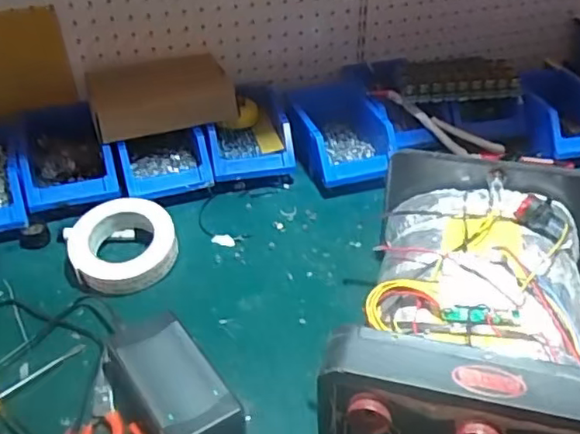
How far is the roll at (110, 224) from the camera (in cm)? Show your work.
Endpoints: (66, 246), (178, 246)
Real size ~ 13.1 cm
Size in the image = 178 - 66 = 112 px
Focal length ~ 610 px
Depth = focal length * real size / size in the image = 610 * 13.1 / 112 = 71.3 cm
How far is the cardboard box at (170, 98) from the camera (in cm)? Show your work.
Endpoints: (91, 108), (232, 82)
Real size ~ 19.9 cm
Size in the image = sqrt((232 - 91)**2 + (108 - 82)**2) = 143 px
Depth = focal length * real size / size in the image = 610 * 19.9 / 143 = 84.9 cm
